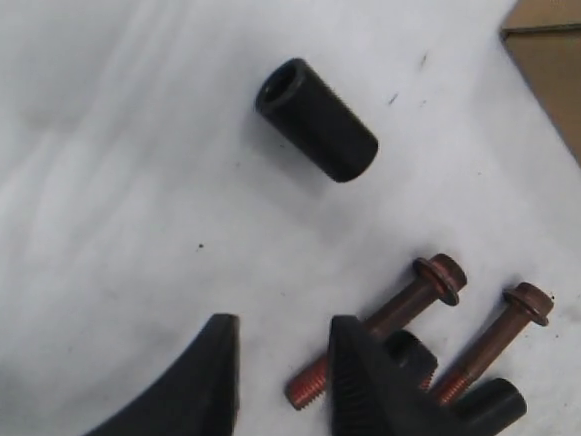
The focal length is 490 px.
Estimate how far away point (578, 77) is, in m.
0.163
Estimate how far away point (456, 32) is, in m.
0.161
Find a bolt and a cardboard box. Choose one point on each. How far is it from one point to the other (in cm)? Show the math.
Bolt: pixel (530, 304), depth: about 19.9 cm
Cardboard box: pixel (550, 35), depth: about 15.5 cm
Offset across the image: about 9.3 cm
Depth offset = 19.9 - 15.5 = 4.4 cm
Total distance = sqrt(offset across the image^2 + depth offset^2) = sqrt(9.3^2 + 4.4^2) = 10.3 cm
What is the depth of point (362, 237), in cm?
16.8
